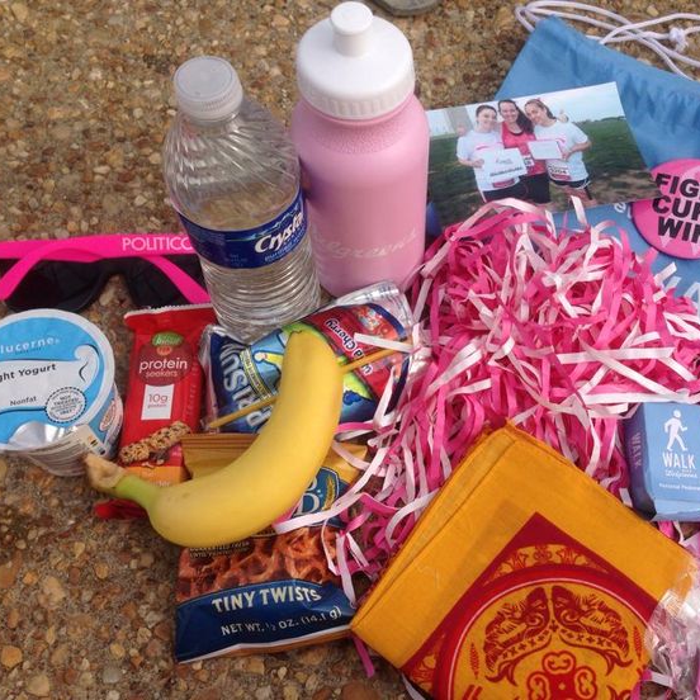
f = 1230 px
The true width of the clear plastic water bottle seen at (240, 200) is 63 mm.
A string stretched from the banana seen at (252, 468) to the clear plastic water bottle seen at (240, 200) would measure 138 mm.
To fit around the banana seen at (252, 468), the fingers should spread 34 mm.
The range from the camera to the banana seen at (252, 468) is 598 mm.
